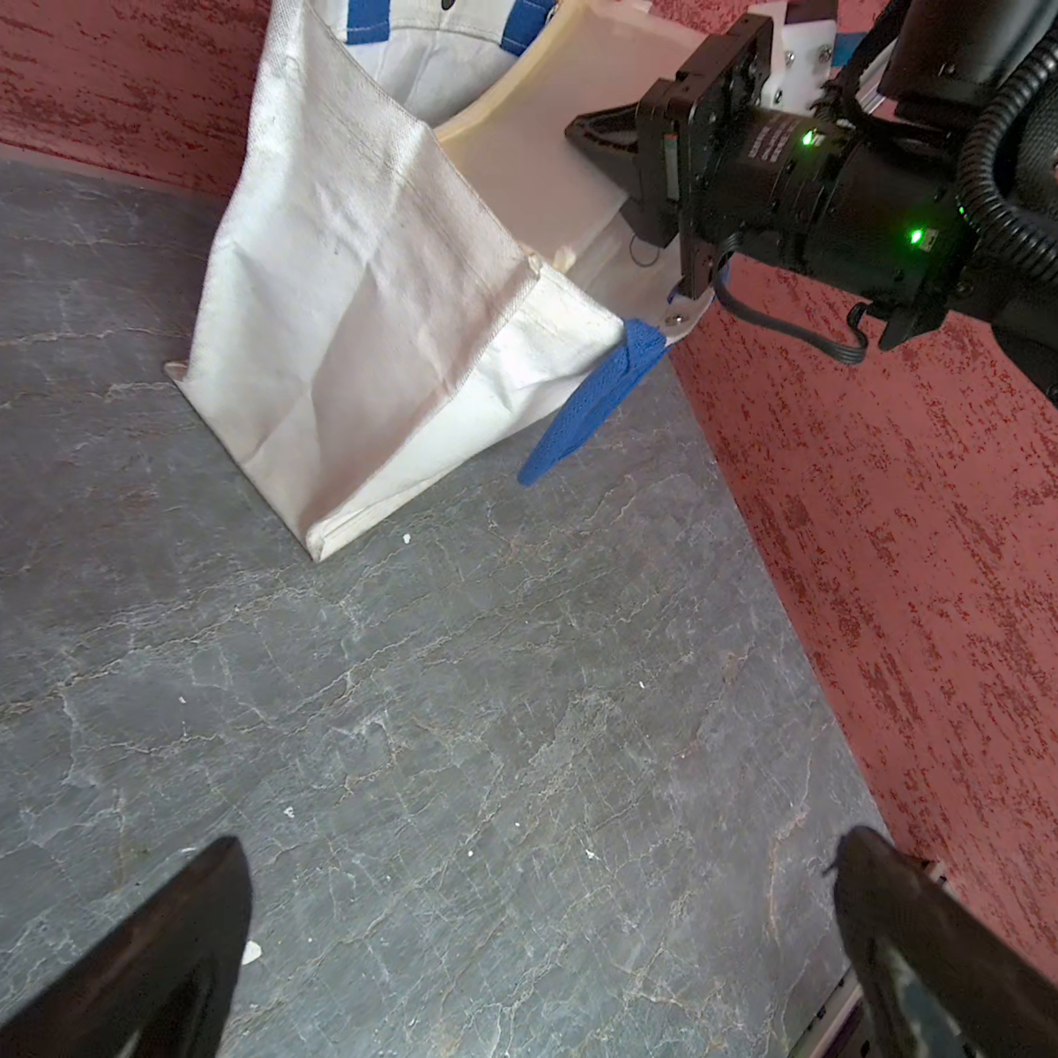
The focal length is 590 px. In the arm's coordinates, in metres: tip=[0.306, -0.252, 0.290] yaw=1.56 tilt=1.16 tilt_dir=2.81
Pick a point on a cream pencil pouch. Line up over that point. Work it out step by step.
Cream pencil pouch: at (529, 119)
Going straight down, the gripper lands at: (211, 917)
Error right in the picture ~ 0.032 m
Error up in the picture ~ 0.380 m
Picture right, in the arm's axes = (cos(yaw), sin(yaw)) = (cos(1.56), sin(1.56)) = (0.011, 1.000)
Picture up, in the arm's axes = (-sin(yaw), cos(yaw)) = (-1.000, 0.011)
Move = error right * picture right + error up * picture up = 0.032 * (0.011, 1.000) + 0.380 * (-1.000, 0.011) = (-0.380, 0.036) m
Goal = tip + move = (0.306, -0.252) + (-0.380, 0.036) = (-0.074, -0.216) m
Length of the move = sqrt((-0.380)**2 + 0.036**2) = 0.382 m
Already lined up (within 0.02 m)? 0.382 >= 0.02, so no
